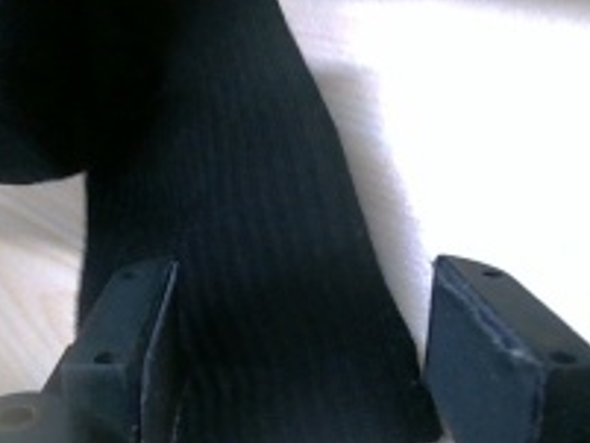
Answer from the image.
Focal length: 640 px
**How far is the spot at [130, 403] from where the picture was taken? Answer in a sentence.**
I'd estimate 6.5 cm.

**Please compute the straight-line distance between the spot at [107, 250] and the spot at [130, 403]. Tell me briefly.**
roughly 9.2 cm

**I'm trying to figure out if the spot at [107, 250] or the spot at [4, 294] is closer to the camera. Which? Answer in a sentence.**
It's the spot at [107, 250].

